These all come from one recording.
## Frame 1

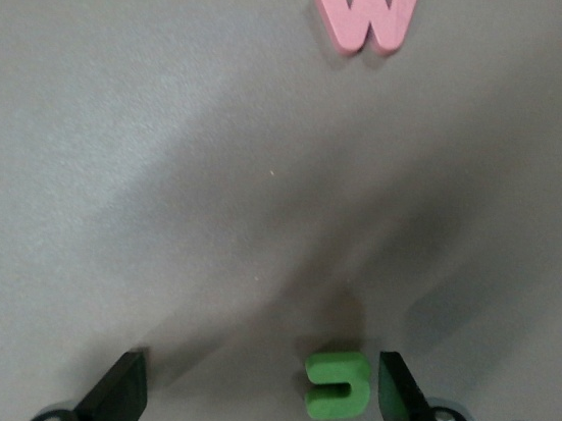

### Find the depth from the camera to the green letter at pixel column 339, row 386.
0.155 m

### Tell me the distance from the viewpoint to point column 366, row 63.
0.145 m

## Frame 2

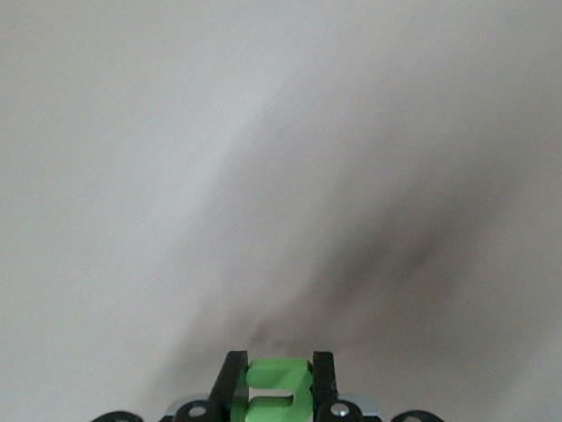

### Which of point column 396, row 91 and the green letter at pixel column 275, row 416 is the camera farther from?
point column 396, row 91

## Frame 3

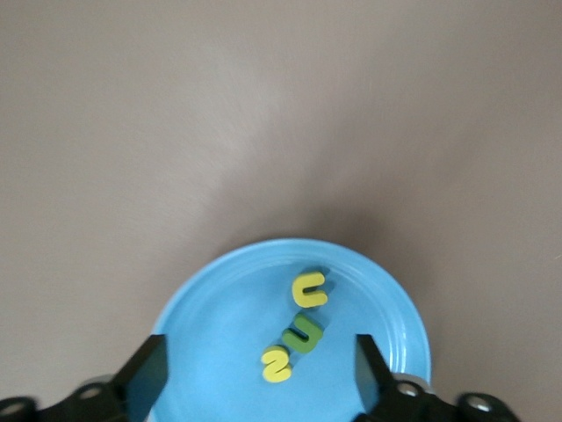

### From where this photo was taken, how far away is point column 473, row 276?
0.262 m

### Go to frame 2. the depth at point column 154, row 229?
0.192 m

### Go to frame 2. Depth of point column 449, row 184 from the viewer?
0.184 m

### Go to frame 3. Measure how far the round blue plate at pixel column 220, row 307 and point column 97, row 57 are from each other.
0.190 m

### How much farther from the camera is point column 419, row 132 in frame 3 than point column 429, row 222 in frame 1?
0.096 m

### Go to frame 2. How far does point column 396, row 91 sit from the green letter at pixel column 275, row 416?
0.137 m

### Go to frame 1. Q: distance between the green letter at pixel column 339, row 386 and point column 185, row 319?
0.066 m

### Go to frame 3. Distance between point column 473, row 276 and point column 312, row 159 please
0.155 m

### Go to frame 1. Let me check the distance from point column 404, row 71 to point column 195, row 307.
0.118 m

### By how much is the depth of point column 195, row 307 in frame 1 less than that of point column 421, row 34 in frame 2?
0.032 m

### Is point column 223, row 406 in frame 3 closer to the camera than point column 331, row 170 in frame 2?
no

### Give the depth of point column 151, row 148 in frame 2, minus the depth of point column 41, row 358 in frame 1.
0.045 m

